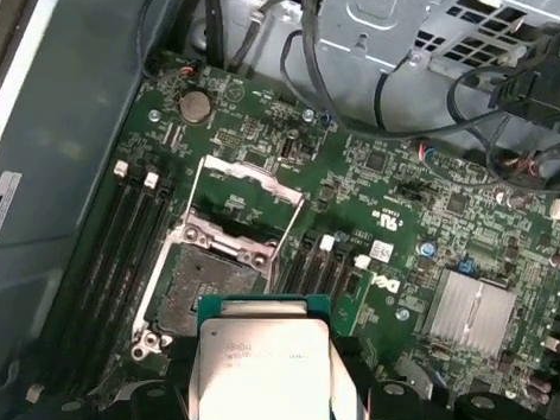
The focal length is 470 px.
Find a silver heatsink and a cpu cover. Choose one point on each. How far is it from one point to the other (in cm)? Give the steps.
Silver heatsink: pixel (473, 310), depth ~ 29.0 cm
Cpu cover: pixel (247, 197), depth ~ 30.6 cm
Offset across the image ~ 15.6 cm
Depth offset = 30.6 - 29.0 = 1.6 cm
Straight-line distance = sqrt(offset across the image**2 + depth offset**2) = sqrt(15.6**2 + 1.6**2) = 15.7 cm
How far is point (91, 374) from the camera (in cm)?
29.8
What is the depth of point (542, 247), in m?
0.300
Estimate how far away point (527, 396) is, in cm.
29.3
